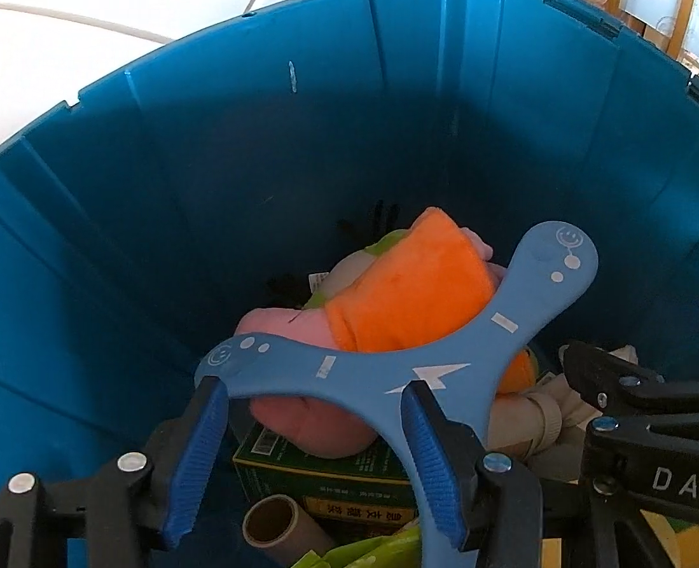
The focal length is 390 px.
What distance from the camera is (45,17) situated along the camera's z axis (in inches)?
10.42

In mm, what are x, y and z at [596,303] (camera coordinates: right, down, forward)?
(210, 16, 283)

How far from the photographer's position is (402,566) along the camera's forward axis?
4.54 inches

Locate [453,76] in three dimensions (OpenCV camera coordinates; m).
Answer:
(0.093, -0.178, 0.296)

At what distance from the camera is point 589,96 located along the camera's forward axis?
20.7 centimetres

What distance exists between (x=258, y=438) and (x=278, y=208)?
6.94 inches

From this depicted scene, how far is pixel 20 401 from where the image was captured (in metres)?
0.110

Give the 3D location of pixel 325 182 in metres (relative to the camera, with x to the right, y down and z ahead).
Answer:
(-0.019, -0.081, 0.307)

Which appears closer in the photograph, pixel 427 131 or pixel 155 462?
pixel 155 462

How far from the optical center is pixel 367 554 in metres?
0.111

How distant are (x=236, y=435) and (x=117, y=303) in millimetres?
133

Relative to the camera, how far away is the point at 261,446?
260mm

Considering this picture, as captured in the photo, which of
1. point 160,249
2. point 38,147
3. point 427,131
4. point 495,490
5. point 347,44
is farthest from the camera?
point 427,131

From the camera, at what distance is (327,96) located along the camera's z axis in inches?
9.88

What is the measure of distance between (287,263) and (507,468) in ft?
0.962

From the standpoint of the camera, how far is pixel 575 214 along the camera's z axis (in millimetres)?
268

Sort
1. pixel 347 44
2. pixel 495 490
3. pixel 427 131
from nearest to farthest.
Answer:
pixel 495 490
pixel 347 44
pixel 427 131

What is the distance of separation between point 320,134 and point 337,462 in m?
0.230

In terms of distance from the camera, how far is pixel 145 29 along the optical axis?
0.369 m

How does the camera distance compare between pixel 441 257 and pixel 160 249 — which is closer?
pixel 441 257

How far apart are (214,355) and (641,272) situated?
1.008 ft

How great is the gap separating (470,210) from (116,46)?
18.47 inches

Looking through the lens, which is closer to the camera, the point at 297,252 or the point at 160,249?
the point at 160,249
